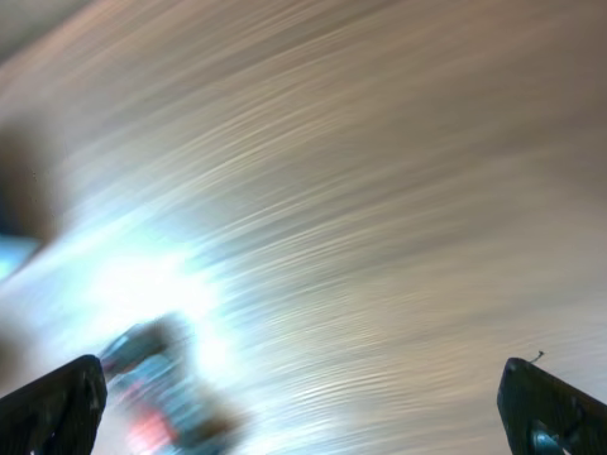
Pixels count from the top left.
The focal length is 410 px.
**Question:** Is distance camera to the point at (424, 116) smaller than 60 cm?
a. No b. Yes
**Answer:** b

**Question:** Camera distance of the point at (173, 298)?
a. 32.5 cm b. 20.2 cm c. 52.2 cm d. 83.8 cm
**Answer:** a

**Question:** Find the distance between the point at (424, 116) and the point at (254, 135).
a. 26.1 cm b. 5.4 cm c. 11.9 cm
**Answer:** c

